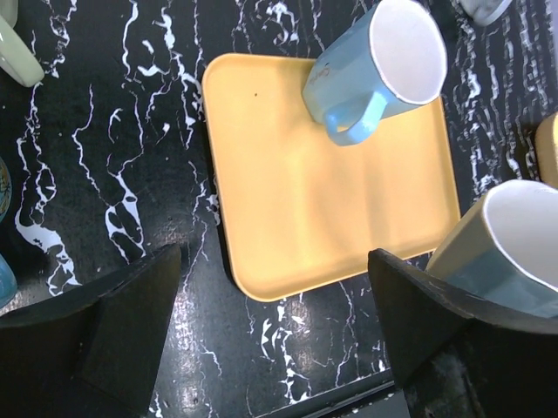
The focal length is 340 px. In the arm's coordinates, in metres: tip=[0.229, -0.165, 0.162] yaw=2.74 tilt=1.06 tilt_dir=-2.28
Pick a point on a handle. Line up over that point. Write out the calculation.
Handle: at (363, 128)
Going straight down, the gripper lands at: (190, 253)
Gap right in the picture ≈ 0.096 m
Gap up in the picture ≈ 0.093 m
Picture right, in the arm's axes = (cos(yaw), sin(yaw)) = (cos(2.74), sin(2.74)) = (-0.920, 0.391)
Picture up, in the arm's axes = (-sin(yaw), cos(yaw)) = (-0.391, -0.920)
Move = gap right × picture right + gap up × picture up = 0.096 × (-0.920, 0.391) + 0.093 × (-0.391, -0.920) = (-0.125, -0.048) m
Target = tip + move = (0.229, -0.165) + (-0.125, -0.048) = (0.104, -0.213) m
Length of the move = √((-0.125)² + (-0.048)²) = 0.134 m
Already lined up (within 0.02 m)? 0.134 ≥ 0.02, so no
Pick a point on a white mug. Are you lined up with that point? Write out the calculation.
White mug: at (499, 254)
Going straight down, the gripper lands at: (190, 253)
Gap right in the picture ≈ 0.129 m
Gap up in the picture ≈ 0.001 m
Picture right, in the arm's axes = (cos(yaw), sin(yaw)) = (cos(2.74), sin(2.74)) = (-0.920, 0.391)
Picture up, in the arm's axes = (-sin(yaw), cos(yaw)) = (-0.391, -0.920)
Move = gap right × picture right + gap up × picture up = 0.129 × (-0.920, 0.391) + 0.001 × (-0.391, -0.920) = (-0.119, 0.050) m
Target = tip + move = (0.229, -0.165) + (-0.119, 0.050) = (0.110, -0.115) m
Length of the move = √((-0.119)² + 0.050²) = 0.129 m
Lined up (within 0.02 m)? 0.129 ≥ 0.02, so no
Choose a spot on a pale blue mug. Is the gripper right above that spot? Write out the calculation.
Pale blue mug: at (384, 69)
Going straight down, the gripper lands at: (190, 253)
Gap right in the picture ≈ 0.104 m
Gap up in the picture ≈ 0.133 m
Picture right, in the arm's axes = (cos(yaw), sin(yaw)) = (cos(2.74), sin(2.74)) = (-0.920, 0.391)
Picture up, in the arm's axes = (-sin(yaw), cos(yaw)) = (-0.391, -0.920)
Move = gap right × picture right + gap up × picture up = 0.104 × (-0.920, 0.391) + 0.133 × (-0.391, -0.920) = (-0.148, -0.082) m
Target = tip + move = (0.229, -0.165) + (-0.148, -0.082) = (0.081, -0.247) m
Length of the move = √((-0.148)² + (-0.082)²) = 0.169 m
Lined up (within 0.02 m)? 0.169 ≥ 0.02, so no
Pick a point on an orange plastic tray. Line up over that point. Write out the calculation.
Orange plastic tray: at (309, 204)
Going straight down, the gripper lands at: (190, 253)
Gap right in the picture ≈ 0.113 m
Gap up in the picture ≈ 0.049 m
Picture right, in the arm's axes = (cos(yaw), sin(yaw)) = (cos(2.74), sin(2.74)) = (-0.920, 0.391)
Picture up, in the arm's axes = (-sin(yaw), cos(yaw)) = (-0.391, -0.920)
Move = gap right × picture right + gap up × picture up = 0.113 × (-0.920, 0.391) + 0.049 × (-0.391, -0.920) = (-0.123, -0.001) m
Target = tip + move = (0.229, -0.165) + (-0.123, -0.001) = (0.106, -0.166) m
Length of the move = √((-0.123)² + (-0.001)²) = 0.123 m
Already lined up (within 0.02 m)? 0.123 ≥ 0.02, so no
